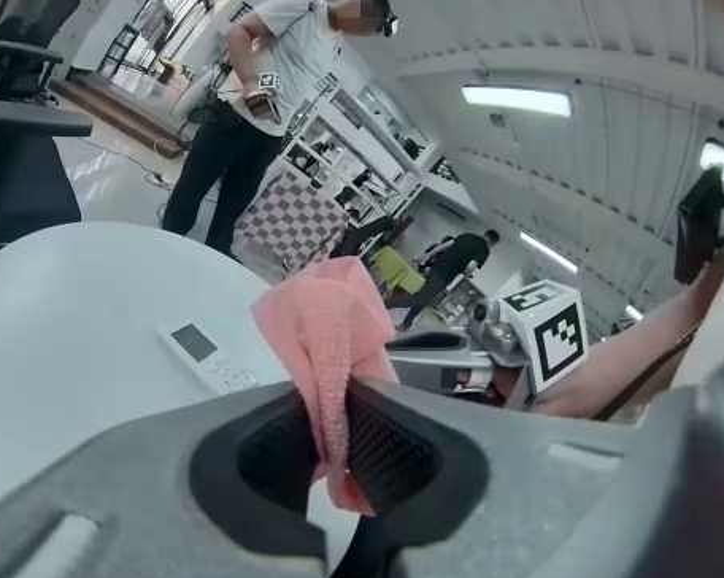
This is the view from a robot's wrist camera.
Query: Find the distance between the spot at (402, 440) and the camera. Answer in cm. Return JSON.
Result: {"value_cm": 7.6}
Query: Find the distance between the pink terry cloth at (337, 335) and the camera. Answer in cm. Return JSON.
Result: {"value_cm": 9.7}
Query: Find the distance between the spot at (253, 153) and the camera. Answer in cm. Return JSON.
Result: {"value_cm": 103.2}
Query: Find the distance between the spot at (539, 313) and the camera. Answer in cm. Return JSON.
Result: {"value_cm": 17.6}
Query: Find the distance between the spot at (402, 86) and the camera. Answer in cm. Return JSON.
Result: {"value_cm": 286.4}
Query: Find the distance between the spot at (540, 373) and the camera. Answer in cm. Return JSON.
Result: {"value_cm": 17.4}
